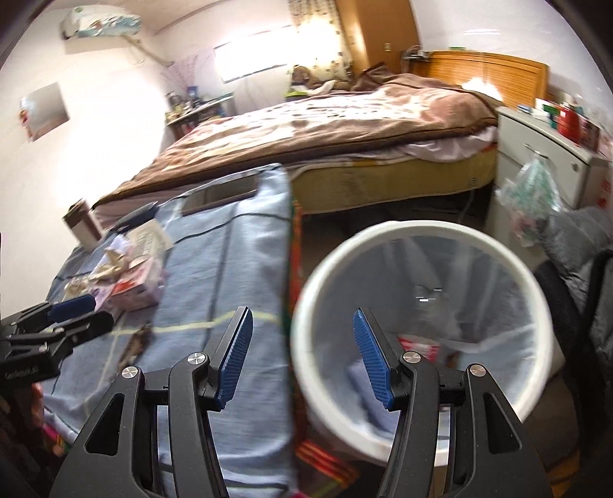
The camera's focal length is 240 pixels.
**Question:** From where the camera stands, is the white bin at x=420, y=233 or the surface at x=265, y=82 closer?
**Answer:** the white bin at x=420, y=233

**Question:** Let me know the depth of the surface at x=189, y=102.
**Answer:** around 2114 millimetres

**Question:** Estimate how far from the lens the surface at x=131, y=272 is.
**Answer:** around 253 millimetres

**Question:** If you stretched a string from the surface at x=189, y=102 straight to the white bin at x=420, y=233, how long would it be?
**Answer:** around 2929 millimetres

**Question:** distance the surface at x=303, y=114 and the surface at x=265, y=82
**Answer:** around 1593 millimetres

**Question:** From where this photo was taken, how far away is the surface at x=380, y=384?
**Answer:** around 73 millimetres

**Question:** The surface at x=220, y=194 — depth?
**Answer:** around 413 millimetres

**Question:** Distance of the surface at x=303, y=114 from camera < 500 millimetres?
**Answer:** nope

